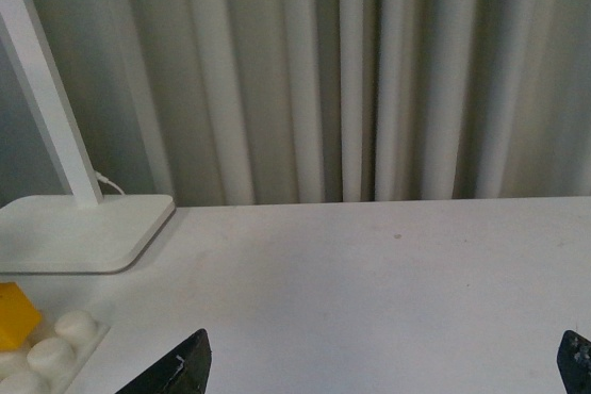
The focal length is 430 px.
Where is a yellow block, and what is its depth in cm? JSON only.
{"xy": [19, 315], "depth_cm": 29.7}
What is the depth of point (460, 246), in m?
0.472
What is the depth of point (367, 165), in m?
0.579
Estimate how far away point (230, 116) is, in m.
0.537
